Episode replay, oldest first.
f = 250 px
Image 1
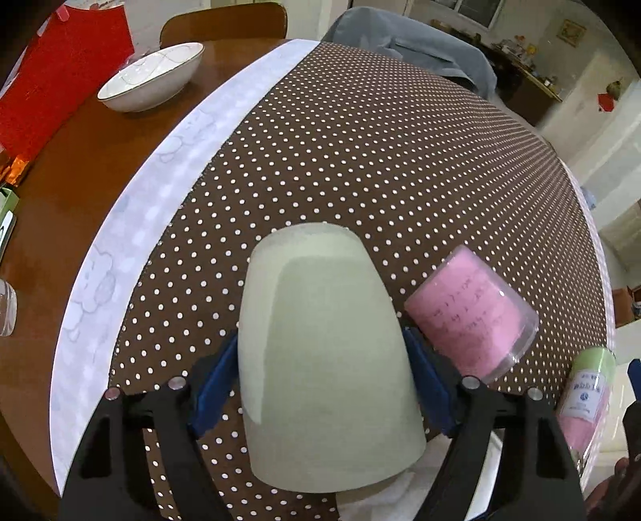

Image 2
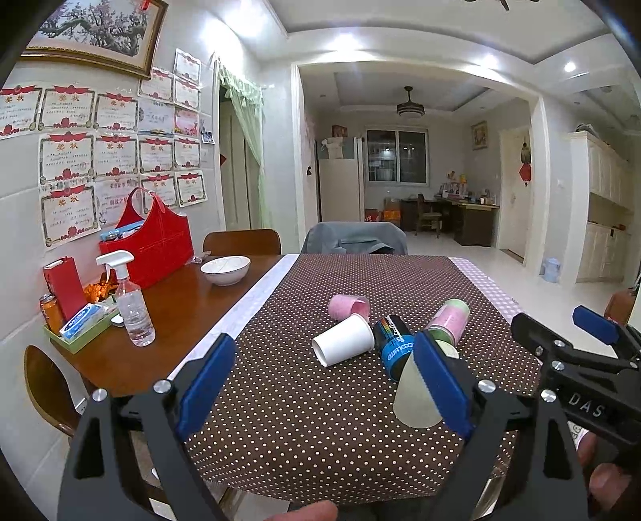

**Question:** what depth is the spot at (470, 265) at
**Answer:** 31.2 inches

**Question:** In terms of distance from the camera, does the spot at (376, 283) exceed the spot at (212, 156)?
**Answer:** No

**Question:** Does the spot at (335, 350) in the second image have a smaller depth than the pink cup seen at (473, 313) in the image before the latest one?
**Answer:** No

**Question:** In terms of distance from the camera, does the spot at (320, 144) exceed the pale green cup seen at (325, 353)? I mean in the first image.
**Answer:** Yes

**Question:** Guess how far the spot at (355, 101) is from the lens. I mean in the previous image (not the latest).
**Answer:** 9.3 inches

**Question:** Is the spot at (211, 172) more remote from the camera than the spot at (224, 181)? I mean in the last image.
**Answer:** No

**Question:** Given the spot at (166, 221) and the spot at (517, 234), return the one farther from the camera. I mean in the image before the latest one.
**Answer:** The spot at (517, 234)

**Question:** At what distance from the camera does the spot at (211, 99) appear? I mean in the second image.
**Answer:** 51.1 inches

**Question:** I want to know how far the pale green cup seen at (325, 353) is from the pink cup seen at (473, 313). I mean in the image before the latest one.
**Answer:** 3.1 inches

